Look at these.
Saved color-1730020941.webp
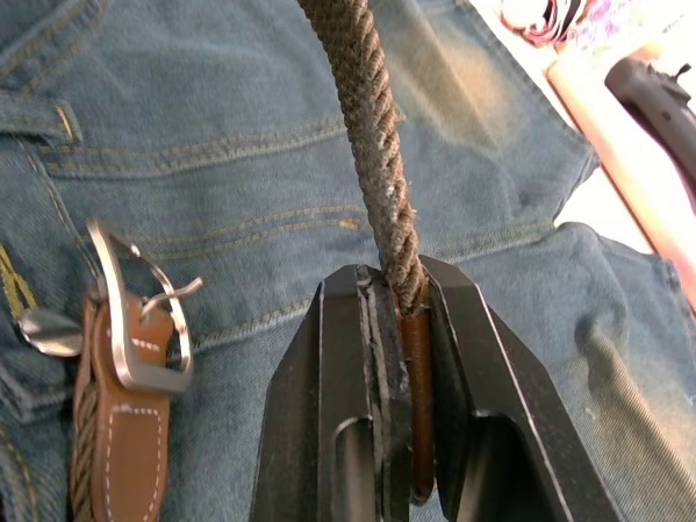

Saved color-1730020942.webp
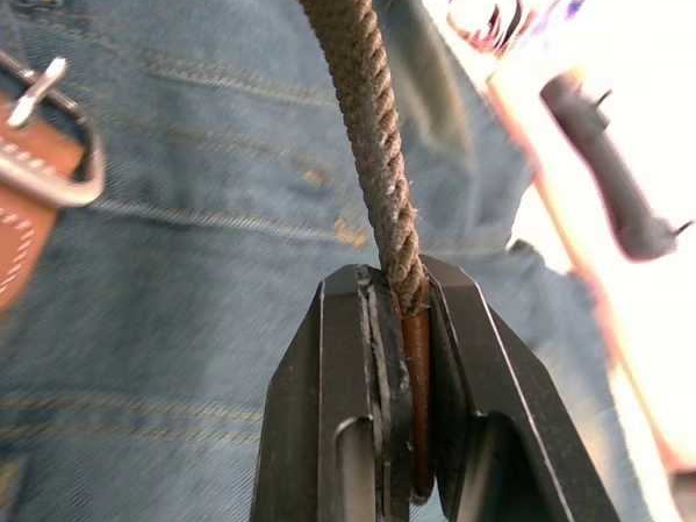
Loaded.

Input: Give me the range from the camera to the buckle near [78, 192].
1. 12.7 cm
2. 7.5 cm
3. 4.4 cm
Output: 1
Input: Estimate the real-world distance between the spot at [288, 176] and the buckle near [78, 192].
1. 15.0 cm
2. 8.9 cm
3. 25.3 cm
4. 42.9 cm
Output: 2
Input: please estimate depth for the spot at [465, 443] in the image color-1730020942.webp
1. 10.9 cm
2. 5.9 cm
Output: 2
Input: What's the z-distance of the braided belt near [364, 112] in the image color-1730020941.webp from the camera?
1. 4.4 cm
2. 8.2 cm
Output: 2
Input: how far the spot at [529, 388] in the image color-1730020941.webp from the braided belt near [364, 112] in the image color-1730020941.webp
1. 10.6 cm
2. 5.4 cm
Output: 2
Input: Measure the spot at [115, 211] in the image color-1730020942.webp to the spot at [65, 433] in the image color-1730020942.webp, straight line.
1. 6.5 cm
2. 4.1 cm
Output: 1
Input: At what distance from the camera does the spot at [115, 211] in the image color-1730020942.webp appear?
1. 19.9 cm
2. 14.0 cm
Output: 2
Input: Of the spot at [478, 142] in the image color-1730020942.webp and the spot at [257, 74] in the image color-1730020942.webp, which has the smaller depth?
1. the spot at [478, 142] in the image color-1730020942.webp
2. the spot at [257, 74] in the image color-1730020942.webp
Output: 2
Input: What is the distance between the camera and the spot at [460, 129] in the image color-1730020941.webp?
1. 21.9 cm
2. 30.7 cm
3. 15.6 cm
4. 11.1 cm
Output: 2
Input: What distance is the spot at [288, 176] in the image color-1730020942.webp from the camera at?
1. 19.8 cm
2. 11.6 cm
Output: 1
